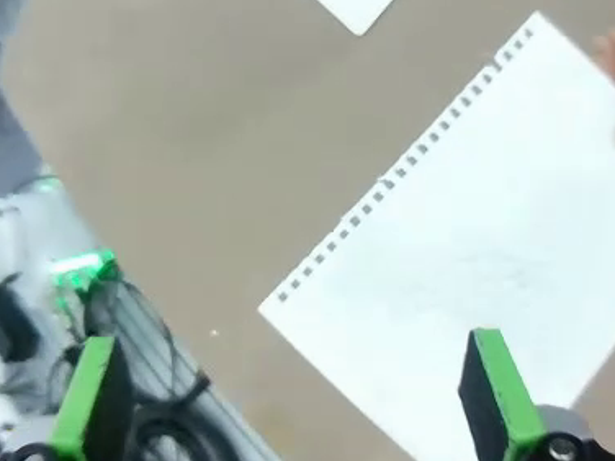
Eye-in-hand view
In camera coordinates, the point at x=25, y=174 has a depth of 206.8 centimetres.
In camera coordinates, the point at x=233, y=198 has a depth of 54.3 centimetres.
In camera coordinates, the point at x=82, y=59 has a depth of 62.9 centimetres.
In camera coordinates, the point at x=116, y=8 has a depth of 59.7 centimetres.
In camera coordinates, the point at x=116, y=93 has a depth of 60.6 centimetres.
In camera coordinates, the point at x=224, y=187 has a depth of 54.7 centimetres.
